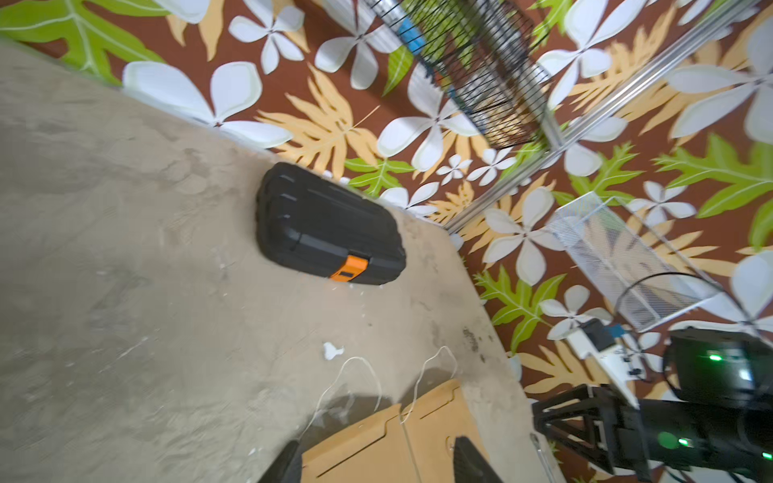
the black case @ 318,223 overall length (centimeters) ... 23.6
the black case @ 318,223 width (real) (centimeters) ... 14.3
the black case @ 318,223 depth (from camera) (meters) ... 0.352
